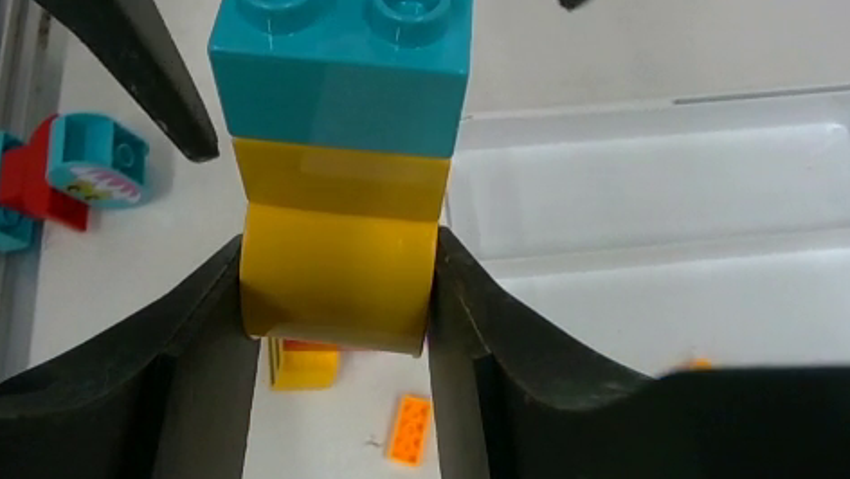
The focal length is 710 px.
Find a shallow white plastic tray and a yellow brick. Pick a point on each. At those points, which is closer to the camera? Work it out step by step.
Shallow white plastic tray: pixel (764, 229), depth ≈ 40.3 cm
Yellow brick: pixel (283, 175), depth ≈ 11.0 cm
Compare the depths: 11.0 < 40.3
Closer to the camera: yellow brick
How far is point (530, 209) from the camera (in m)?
0.409
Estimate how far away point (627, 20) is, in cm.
47.8
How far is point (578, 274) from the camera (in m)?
0.392
